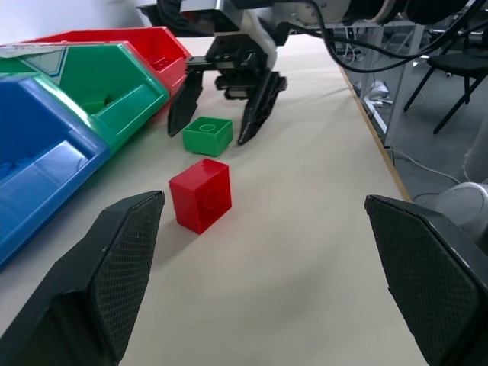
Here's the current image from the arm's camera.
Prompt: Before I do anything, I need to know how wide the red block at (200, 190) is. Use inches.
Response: ~1.4in.

